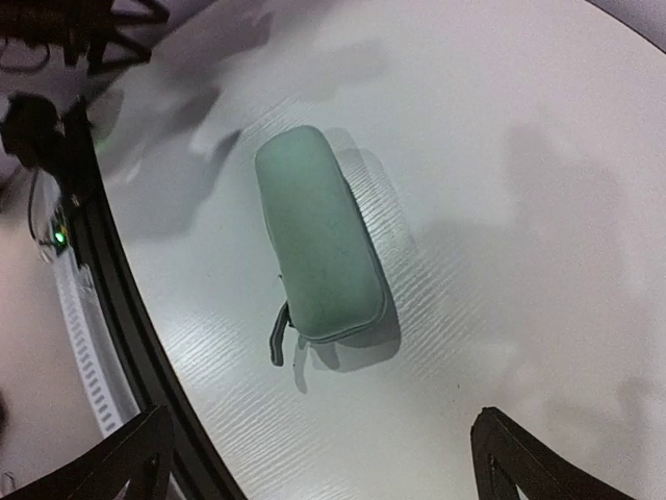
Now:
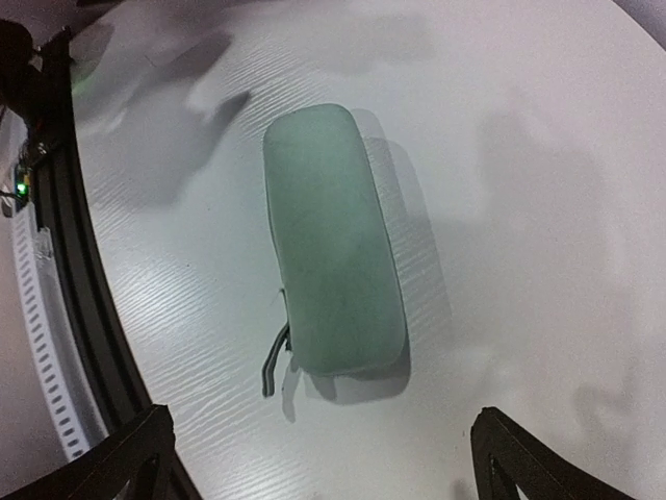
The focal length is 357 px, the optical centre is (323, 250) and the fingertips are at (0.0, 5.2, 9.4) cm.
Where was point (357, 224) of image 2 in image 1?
[330, 212]
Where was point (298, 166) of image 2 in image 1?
[280, 177]
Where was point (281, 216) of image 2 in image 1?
[271, 216]
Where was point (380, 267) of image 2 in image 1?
[352, 243]
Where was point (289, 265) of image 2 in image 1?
[281, 252]
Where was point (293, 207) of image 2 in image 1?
[279, 207]
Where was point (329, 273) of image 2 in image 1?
[312, 252]
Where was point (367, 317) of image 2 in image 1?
[344, 279]
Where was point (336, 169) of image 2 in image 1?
[310, 173]
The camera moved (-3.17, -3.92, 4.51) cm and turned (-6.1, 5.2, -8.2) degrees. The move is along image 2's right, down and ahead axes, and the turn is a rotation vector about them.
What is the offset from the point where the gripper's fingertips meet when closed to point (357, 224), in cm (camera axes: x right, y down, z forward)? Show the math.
Same point in image 1: (330, 212)
Lens distortion: small
Without the rotation = (330, 212) rotated by (6.1, -5.2, 8.2) degrees = (306, 172)
Shift in y = 172 - 224 = -52 px
Pixels from centre = 172 - 250 = -78 px
Depth = (focal length × move down - pixels from centre × move ahead) / shift = (357 × (-3.92) - (-78) × 4.51) / (-52) = (-1399.44 - (-351.78)) / (-52) = -1047.66 / (-52) = 20.1 cm
Right of the camera = (x - centre x) × depth / focal length = (357 - 323) × 20.1 / 357 = 1.9 cm
Down from the camera = (y - centre y) × depth / focal length = (224 - 250) × 20.1 / 357 = -1.5 cm
From the fingertips = (right, down, depth) - fingertips = (1.9, -1.5, 20.1) - (0.0, 5.2, 9.4) = (1.9, -6.7, 10.7) cm
Would the fingertips close on that exact spot? no
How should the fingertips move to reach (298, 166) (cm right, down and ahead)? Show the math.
Same point in image 1: (280, 177)
Lens distortion: small
Without the rotation = (280, 177) rotated by (6.1, -5.2, 8.2) degrees = (259, 127)
Shift in x = 259 - 298 = -39 px
Pixels from centre = 259 - 323 = -64 px
Depth = (focal length × move right - pixels from centre × move ahead) / shift = (357 × (-3.17) - (-64) × 4.51) / (-39) = (-1131.69 - (-288.64)) / (-39) = -843.05 / (-39) = 21.6 cm
Right of the camera = (x - centre x) × depth / focal length = (298 - 323) × 21.6 / 357 = -1.5 cm
Down from the camera = (y - centre y) × depth / focal length = (166 - 250) × 21.6 / 357 = -5.1 cm
From the fingertips = (right, down, depth) - fingertips = (-1.5, -5.1, 21.6) - (0.0, 5.2, 9.4) = (-1.5, -10.3, 12.2) cm
Would the fingertips close on that exact spot? no
